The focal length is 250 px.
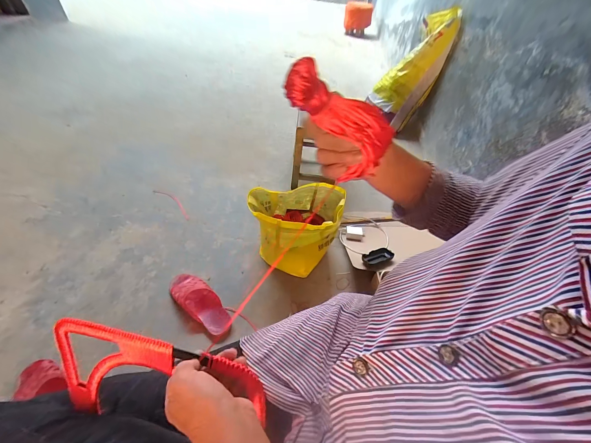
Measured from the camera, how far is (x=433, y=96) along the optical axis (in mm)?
1269

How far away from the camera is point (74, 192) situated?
100.0 centimetres

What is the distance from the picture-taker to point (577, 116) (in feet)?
1.965

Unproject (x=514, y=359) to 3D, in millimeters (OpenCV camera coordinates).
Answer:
(130, 82, 151)

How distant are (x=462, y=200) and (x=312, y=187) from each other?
17.98 inches

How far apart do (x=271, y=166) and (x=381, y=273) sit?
2.223 ft

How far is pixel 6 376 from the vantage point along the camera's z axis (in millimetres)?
605

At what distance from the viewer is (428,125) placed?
1312 mm

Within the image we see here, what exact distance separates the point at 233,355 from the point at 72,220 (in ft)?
3.121

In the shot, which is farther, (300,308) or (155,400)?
(300,308)

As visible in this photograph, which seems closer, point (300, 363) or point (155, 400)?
point (300, 363)

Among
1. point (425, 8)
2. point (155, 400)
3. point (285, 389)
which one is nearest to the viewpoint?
point (285, 389)

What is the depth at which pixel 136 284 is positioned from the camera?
779mm

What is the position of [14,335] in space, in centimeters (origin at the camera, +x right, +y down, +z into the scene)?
(-74.1, 30.0, 66.8)

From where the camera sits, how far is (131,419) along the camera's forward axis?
14.82 inches

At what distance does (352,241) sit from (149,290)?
26.78 inches

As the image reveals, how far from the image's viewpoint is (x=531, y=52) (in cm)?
73.7

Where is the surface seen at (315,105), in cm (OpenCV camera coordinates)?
(2.1, -12.0, 26.3)

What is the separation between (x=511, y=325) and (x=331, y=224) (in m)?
0.536

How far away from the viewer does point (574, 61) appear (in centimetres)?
62.8

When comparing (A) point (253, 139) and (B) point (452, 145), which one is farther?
(A) point (253, 139)

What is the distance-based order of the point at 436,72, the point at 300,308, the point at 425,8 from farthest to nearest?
the point at 425,8
the point at 436,72
the point at 300,308

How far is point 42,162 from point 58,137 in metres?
0.208
